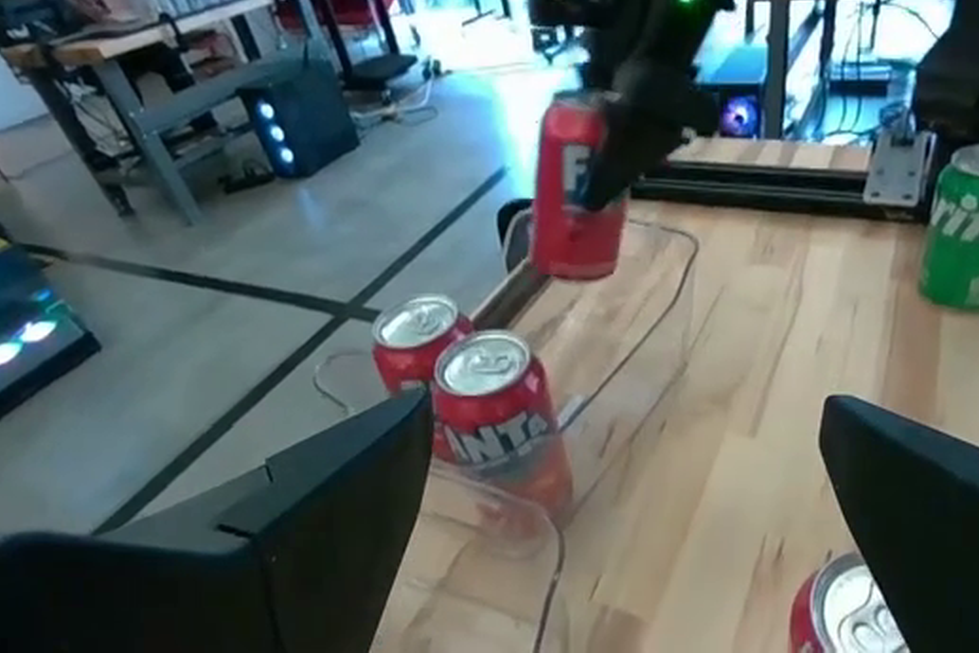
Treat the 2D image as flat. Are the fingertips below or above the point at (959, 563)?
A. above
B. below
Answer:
A. above
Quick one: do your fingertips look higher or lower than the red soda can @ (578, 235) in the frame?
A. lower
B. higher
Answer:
A. lower
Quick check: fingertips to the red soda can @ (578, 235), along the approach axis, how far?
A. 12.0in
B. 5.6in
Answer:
A. 12.0in
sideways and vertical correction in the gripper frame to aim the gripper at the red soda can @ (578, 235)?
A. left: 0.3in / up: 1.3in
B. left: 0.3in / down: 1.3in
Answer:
B. left: 0.3in / down: 1.3in
